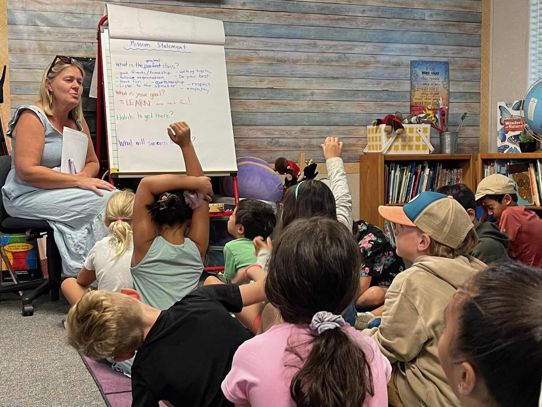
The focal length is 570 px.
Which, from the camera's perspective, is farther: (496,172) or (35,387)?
(496,172)

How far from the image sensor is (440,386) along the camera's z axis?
1.40 meters

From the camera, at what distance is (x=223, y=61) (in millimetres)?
3729

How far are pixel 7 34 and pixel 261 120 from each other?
5.77ft

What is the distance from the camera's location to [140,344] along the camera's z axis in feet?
4.37

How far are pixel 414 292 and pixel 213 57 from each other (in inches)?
105

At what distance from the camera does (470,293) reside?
2.60 ft

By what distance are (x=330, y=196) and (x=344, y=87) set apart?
8.65ft

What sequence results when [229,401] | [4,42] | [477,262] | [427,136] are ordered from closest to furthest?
[229,401]
[477,262]
[4,42]
[427,136]

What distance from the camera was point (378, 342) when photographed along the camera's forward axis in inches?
59.2

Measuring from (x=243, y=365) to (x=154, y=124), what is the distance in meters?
2.63

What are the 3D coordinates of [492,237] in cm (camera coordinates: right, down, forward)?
(90, 14, 232)

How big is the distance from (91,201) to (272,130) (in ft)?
5.50

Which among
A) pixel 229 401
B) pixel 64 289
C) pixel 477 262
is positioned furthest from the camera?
pixel 64 289

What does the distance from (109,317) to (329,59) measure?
11.2 ft

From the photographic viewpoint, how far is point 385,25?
4430 mm

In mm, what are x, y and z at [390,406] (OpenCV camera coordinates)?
(328, 557, 1579)

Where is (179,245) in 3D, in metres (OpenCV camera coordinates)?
(-0.31, 0.14, 1.95)

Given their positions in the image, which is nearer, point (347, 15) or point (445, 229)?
point (445, 229)

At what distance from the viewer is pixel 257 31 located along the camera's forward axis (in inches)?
162

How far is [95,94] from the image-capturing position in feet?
12.0

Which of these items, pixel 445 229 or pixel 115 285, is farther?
pixel 115 285

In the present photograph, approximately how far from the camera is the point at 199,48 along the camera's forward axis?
3.69 m
